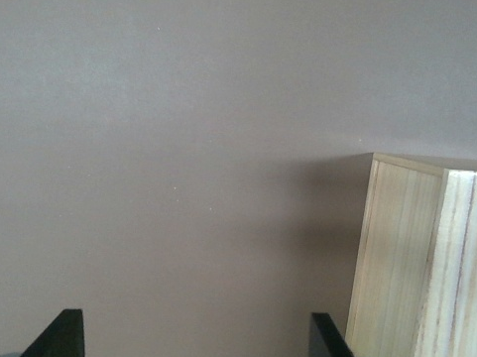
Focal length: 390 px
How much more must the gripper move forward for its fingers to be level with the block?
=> About 25.3 cm.
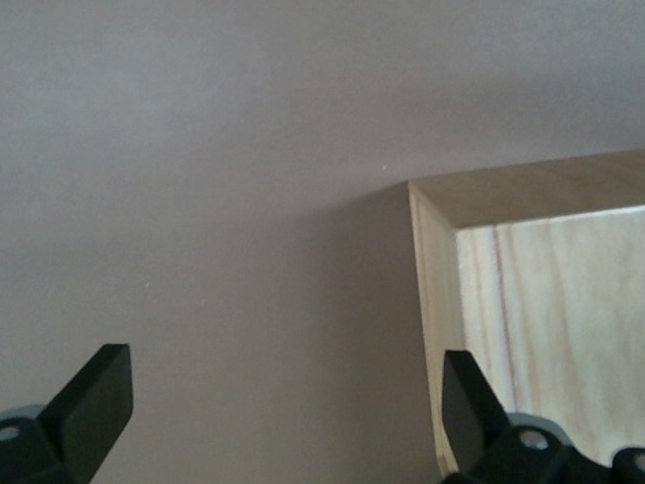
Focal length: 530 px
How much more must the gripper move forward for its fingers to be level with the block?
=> About 22.0 cm.
